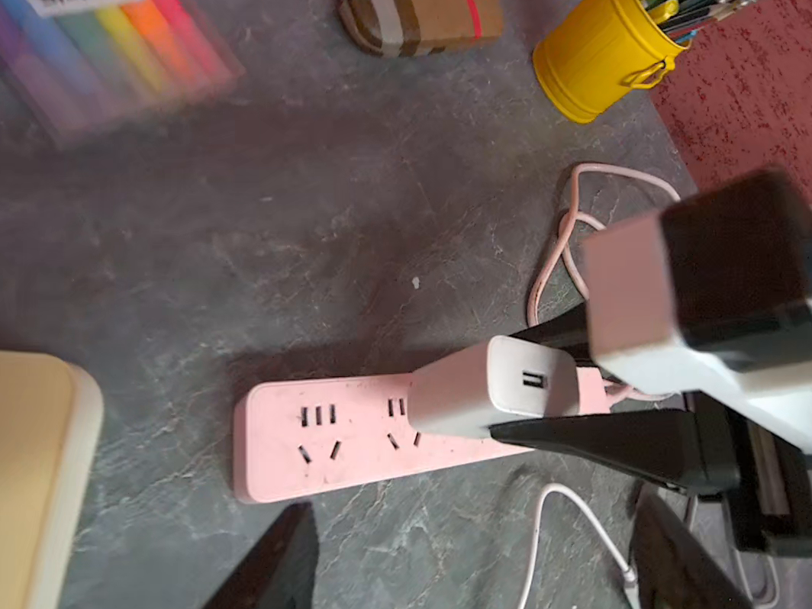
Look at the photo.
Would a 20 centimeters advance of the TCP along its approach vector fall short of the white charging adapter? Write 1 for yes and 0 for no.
0
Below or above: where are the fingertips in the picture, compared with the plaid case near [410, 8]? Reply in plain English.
In the picture, the fingertips are below the plaid case near [410, 8].
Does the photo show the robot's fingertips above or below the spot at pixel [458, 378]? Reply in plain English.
The robot's fingertips appear below the spot at pixel [458, 378] in the photo.
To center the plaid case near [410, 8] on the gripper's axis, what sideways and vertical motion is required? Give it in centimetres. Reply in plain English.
The alignment correction needed for the plaid case near [410, 8] in gripper coordinates is 4.5 centimeters to the left and 5.5 centimeters up.
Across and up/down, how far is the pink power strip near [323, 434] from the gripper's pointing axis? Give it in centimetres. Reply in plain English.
The in-plane displacement from the gripper axis to the pink power strip near [323, 434] amounts to 6.5 centimeters to the left and 8.7 centimeters down.
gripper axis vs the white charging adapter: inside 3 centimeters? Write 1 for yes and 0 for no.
0
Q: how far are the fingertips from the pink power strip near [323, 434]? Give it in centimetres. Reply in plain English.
Around 14.9 centimeters, I'd say.
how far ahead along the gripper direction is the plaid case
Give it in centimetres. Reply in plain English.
Approximately 33.6 centimeters.
